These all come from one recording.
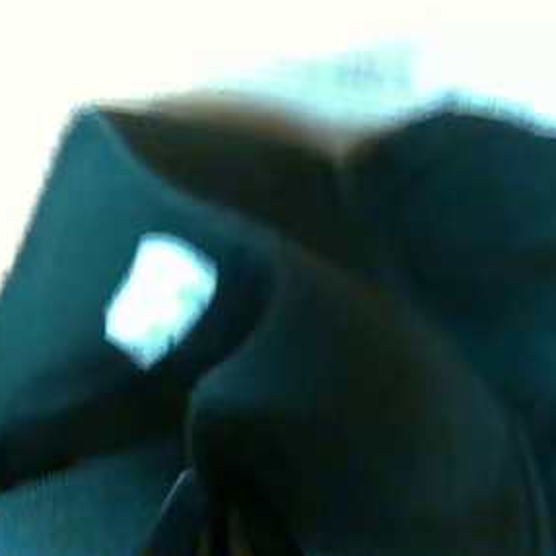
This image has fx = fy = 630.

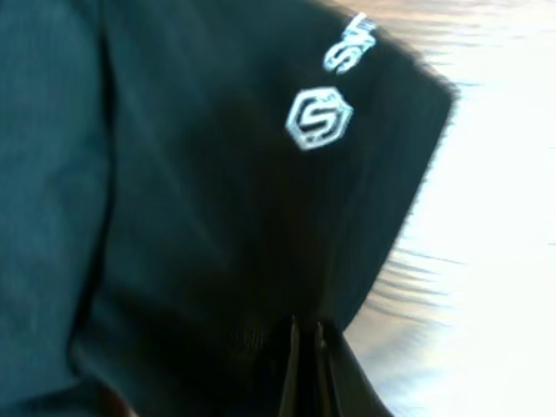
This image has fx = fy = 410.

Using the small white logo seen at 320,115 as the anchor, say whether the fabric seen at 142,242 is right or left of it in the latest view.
Left.

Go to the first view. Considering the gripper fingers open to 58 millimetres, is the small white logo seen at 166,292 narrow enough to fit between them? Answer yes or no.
Yes.

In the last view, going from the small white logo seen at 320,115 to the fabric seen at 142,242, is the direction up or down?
Down.

